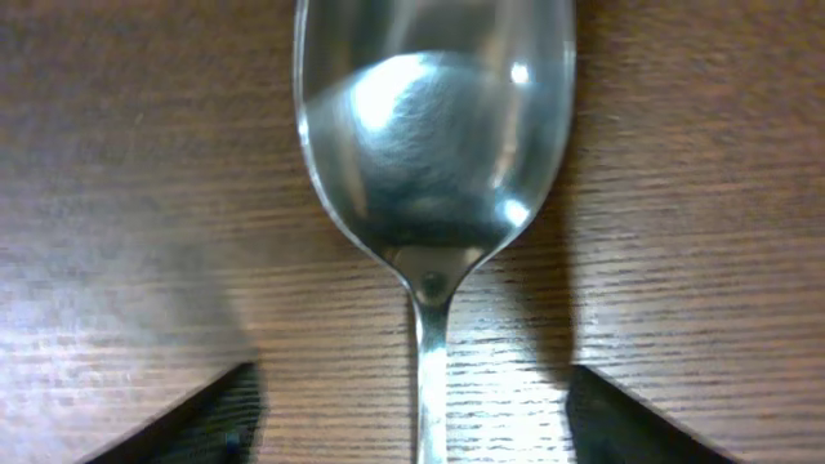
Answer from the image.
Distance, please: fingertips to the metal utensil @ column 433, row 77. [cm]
6.6

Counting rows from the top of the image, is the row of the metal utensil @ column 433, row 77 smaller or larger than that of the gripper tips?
smaller

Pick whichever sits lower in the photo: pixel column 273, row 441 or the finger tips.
pixel column 273, row 441

